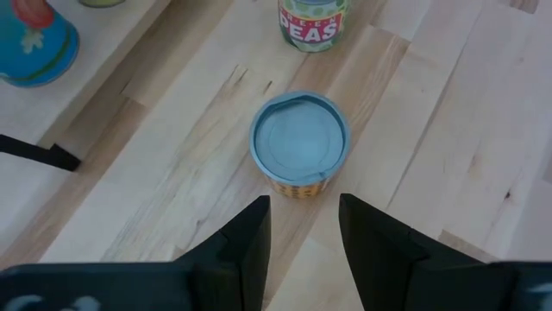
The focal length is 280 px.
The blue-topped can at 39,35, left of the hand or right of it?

Left.

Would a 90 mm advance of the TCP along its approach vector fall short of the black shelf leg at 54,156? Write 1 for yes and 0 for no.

1

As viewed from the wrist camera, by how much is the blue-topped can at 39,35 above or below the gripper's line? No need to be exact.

A correction of 70 mm up.

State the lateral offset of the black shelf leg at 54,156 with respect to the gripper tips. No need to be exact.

It's 190 mm left.

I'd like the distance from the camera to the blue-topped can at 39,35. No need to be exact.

It's about 192 mm away.

